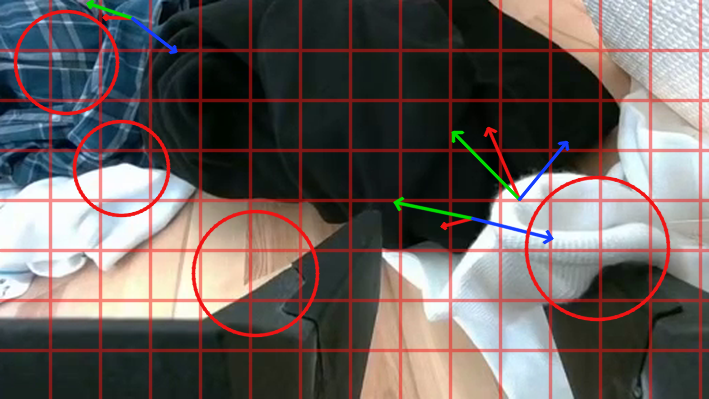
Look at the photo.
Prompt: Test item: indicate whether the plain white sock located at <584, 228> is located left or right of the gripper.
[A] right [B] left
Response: [A] right

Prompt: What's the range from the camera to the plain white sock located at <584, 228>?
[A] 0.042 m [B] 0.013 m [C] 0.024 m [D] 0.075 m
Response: [D] 0.075 m

